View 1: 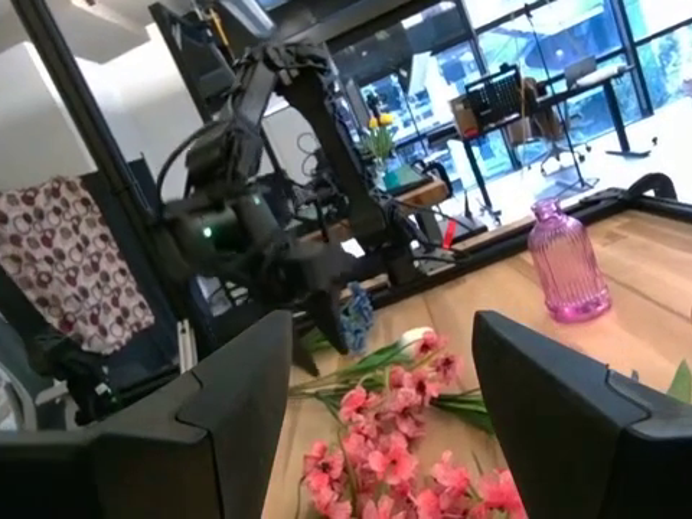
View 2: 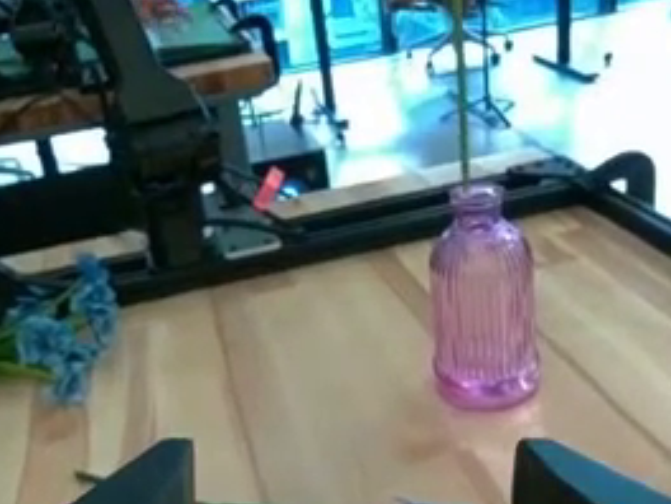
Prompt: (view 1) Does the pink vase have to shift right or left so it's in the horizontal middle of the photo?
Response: left

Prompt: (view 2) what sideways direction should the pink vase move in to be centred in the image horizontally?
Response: left

